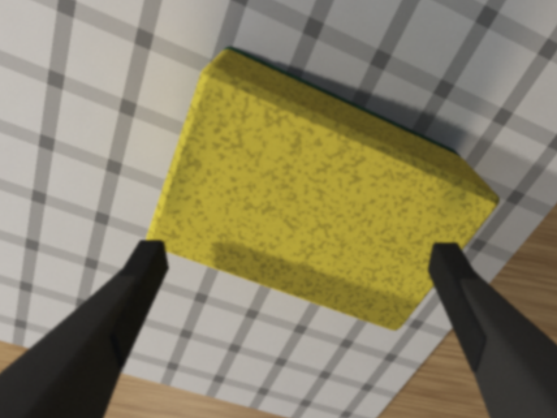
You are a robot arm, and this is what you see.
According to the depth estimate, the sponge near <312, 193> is 4.3 in from the camera.
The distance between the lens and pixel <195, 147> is 4.1 in.
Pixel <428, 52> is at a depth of 4.9 in.
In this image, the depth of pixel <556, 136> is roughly 5.3 in.
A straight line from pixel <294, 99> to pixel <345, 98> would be 1.4 in long.
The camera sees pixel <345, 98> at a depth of 5.2 in.
